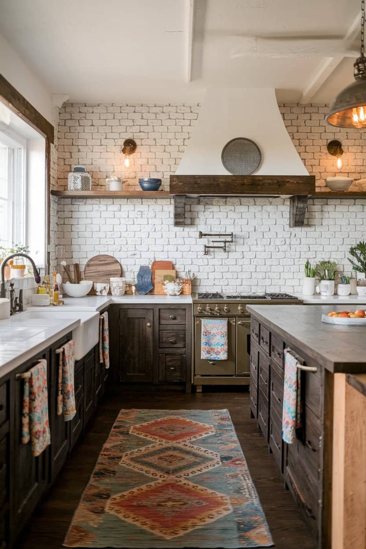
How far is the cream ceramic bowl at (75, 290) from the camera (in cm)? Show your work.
Edge pixels: (62, 288), (92, 285)
Actual size ≈ 34.6 cm
Apparent size = √((92 - 62)² + (288 - 285)²) = 30 px
Focal length ≈ 460 px
Depth = focal length · actual size / apparent size = 460 · 34.6 / 30 = 530.5 cm
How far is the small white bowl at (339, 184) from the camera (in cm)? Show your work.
Edge pixels: (325, 181), (352, 181)
Actual size ≈ 33.1 cm
Apparent size = 352 - 325 = 27 px
Depth = focal length · actual size / apparent size = 460 · 33.1 / 27 = 563.9 cm
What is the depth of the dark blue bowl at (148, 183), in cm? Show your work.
Edge pixels: (138, 184), (161, 184)
Actual size ≈ 26.9 cm
Apparent size = 161 - 138 = 23 px
Depth = focal length · actual size / apparent size = 460 · 26.9 / 23 = 538.0 cm
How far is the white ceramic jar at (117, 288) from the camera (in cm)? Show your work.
Edge pixels: (117, 277), (117, 296)
Actual size ≈ 23.0 cm
Apparent size = 296 - 277 = 19 px
Depth = focal length · actual size / apparent size = 460 · 23.0 / 19 = 556.8 cm
